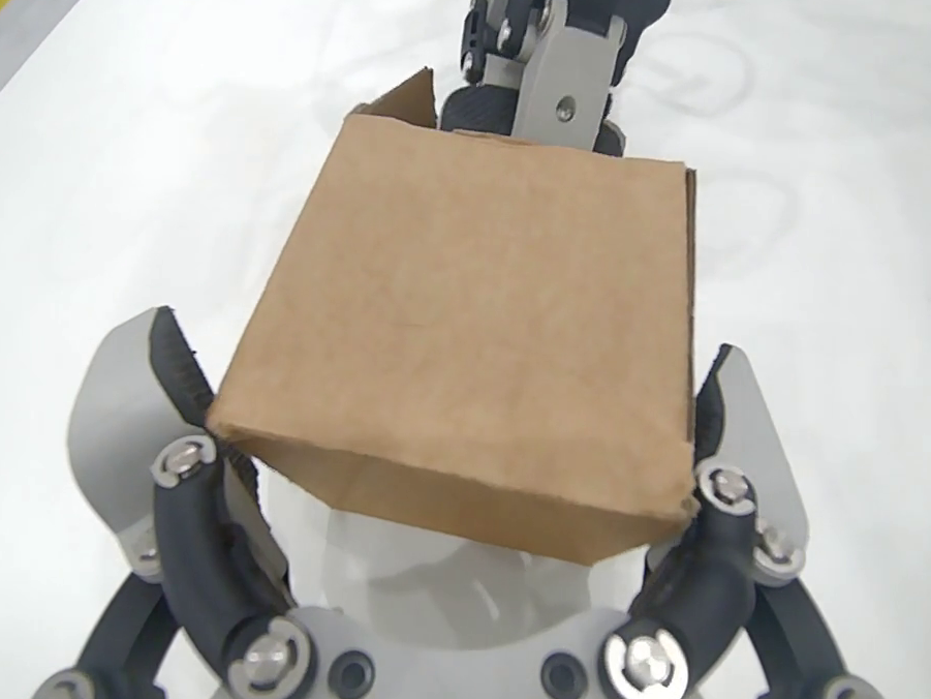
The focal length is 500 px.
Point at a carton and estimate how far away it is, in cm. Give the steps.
Position in the image: (473, 333)
Edges: (257, 305), (690, 373)
Apparent span = sqrt((690 - 257)^2 + (373 - 305)^2) = 438 px
Physical span: about 8.0 cm
Distance = focal length * physical span / apparent span = 500 * 8.0 / 438 = 9.1 cm
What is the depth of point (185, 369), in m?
0.09
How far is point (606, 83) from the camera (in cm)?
12.3
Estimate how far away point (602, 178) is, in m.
0.11
